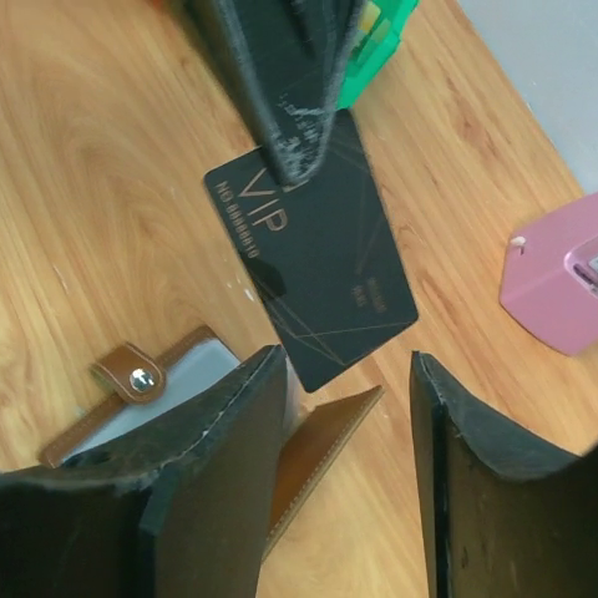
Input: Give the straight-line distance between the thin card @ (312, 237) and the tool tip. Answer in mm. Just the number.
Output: 47
